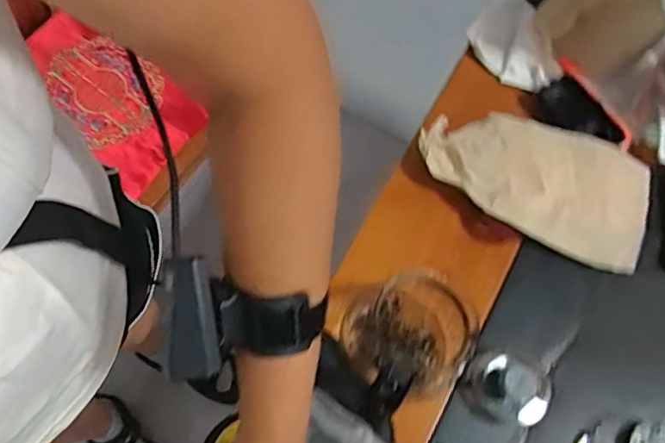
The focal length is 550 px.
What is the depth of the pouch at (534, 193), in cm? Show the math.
Edges: (417, 141), (648, 217)
True size ≈ 28.1 cm
Size in the image = √((648 − 417)² + (217 − 141)²) = 243 px
Depth = focal length × true size / size in the image = 550 × 28.1 / 243 = 63.6 cm
